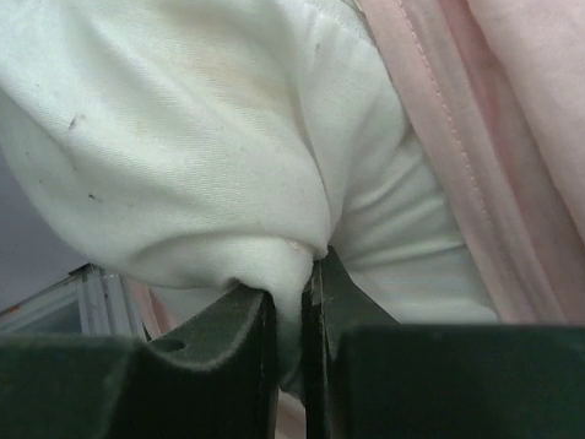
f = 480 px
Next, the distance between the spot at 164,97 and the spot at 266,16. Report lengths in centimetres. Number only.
2.9
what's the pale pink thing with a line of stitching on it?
It's a folded piece of fabric with a sewn seam.
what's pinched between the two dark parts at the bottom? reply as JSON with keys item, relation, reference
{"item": "white cloth", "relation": "between", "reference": "two dark parts at the bottom"}
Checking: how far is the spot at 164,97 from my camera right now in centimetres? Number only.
10.4
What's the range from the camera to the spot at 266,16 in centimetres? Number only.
10.7
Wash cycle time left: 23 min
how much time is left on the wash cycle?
23 minutes
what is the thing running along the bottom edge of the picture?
Those are the black jaws of the gripper.
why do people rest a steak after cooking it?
Resting lets the juices settle so less runs out when you cut it.
